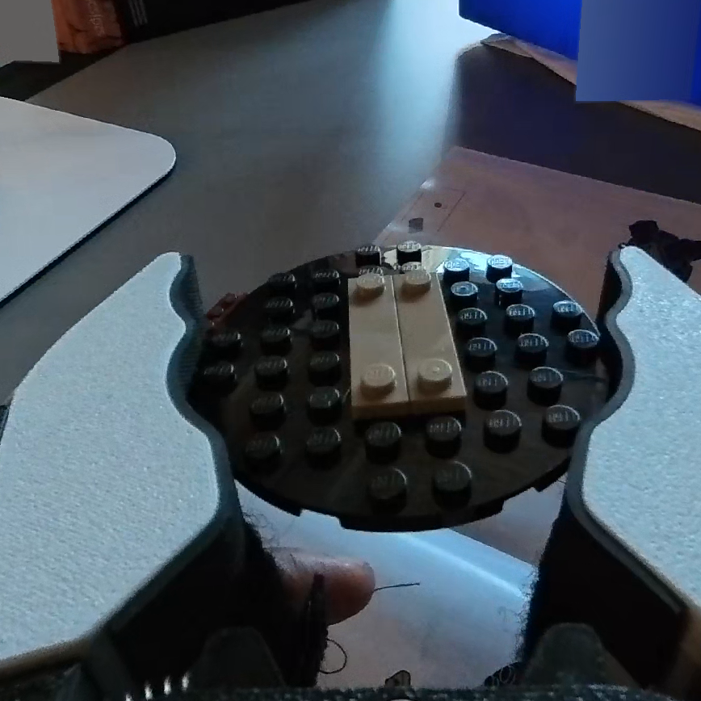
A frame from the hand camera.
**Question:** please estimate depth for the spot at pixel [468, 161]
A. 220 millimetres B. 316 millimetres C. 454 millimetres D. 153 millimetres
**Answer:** B. 316 millimetres

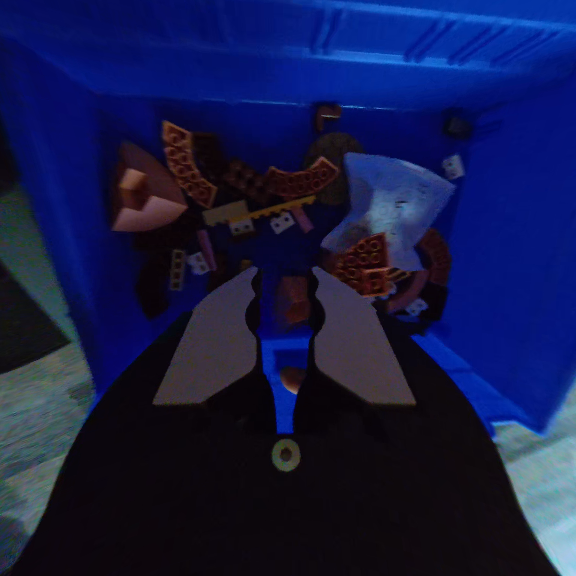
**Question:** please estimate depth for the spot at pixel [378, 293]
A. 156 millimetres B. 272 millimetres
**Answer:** A. 156 millimetres

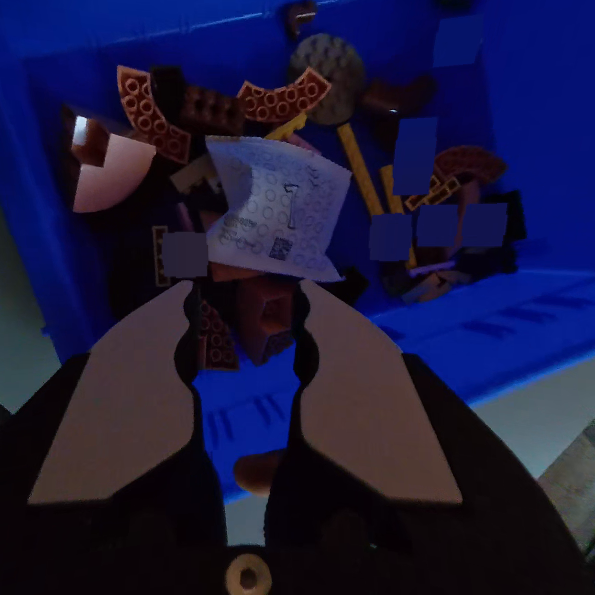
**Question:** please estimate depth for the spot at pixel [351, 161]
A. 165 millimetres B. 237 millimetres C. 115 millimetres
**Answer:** B. 237 millimetres

